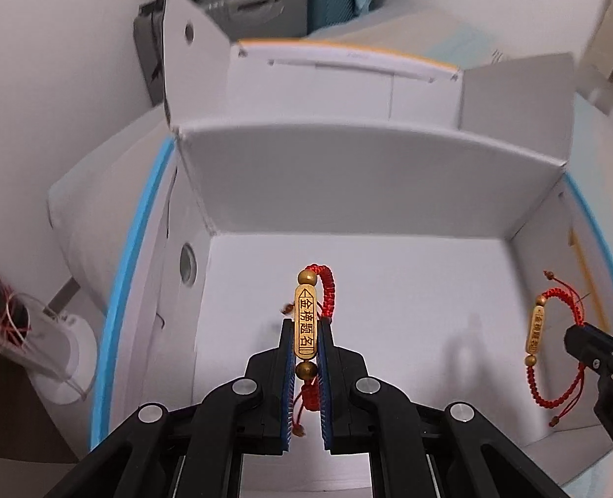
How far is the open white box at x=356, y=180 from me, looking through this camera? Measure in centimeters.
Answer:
22.8 centimeters.
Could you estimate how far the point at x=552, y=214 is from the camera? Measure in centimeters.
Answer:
22.0 centimeters.
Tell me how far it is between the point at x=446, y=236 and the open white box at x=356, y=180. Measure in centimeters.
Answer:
12.8 centimeters.
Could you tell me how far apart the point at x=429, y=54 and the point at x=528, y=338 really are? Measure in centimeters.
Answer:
79.3 centimeters.
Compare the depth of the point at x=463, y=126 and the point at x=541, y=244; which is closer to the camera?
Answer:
The point at x=541, y=244.
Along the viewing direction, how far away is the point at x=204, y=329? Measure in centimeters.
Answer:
23.2 centimeters.
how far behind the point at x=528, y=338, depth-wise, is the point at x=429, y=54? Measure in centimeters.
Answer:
50.5 centimeters.
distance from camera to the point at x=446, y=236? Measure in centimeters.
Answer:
28.9 centimeters.
